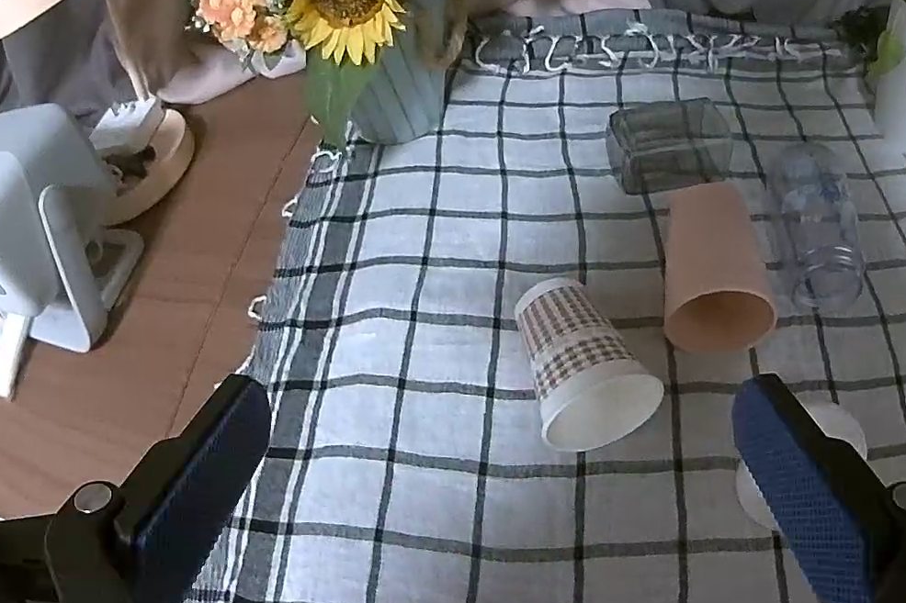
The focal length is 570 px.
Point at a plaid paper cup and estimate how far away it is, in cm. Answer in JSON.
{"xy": [582, 366], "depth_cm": 29.8}
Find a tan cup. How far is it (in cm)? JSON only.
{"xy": [716, 270], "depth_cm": 33.0}
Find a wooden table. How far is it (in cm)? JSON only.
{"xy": [139, 329], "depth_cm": 42.3}
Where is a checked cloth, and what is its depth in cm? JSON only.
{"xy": [414, 513], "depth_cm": 30.8}
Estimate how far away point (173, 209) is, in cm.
53.0
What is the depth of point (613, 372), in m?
0.290
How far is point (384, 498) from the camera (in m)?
0.315
